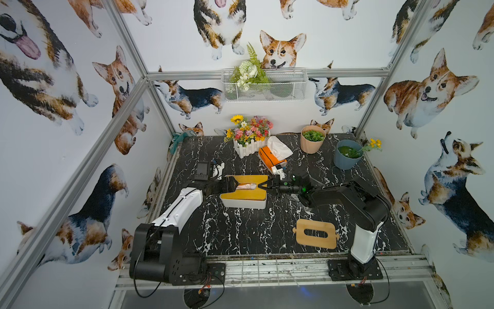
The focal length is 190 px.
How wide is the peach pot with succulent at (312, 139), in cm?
12.6
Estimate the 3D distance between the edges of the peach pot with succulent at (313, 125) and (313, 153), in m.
0.17
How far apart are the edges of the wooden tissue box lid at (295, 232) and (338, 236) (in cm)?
18.7
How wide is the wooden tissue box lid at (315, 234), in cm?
10.6
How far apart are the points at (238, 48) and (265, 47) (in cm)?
11.9
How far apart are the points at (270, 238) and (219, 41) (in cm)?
89.7
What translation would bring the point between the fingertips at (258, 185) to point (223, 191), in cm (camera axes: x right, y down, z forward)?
-14.2, 1.2, -7.2
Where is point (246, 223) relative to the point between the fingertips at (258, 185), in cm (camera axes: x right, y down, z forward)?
-5.6, 17.8, 2.0
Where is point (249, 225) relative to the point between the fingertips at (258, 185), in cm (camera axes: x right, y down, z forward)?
-4.2, 18.4, 2.1
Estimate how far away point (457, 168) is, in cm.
65.8
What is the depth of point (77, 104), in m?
0.59
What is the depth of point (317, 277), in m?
0.74
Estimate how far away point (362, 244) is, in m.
0.59
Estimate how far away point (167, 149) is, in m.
1.20
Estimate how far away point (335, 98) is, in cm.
109.0
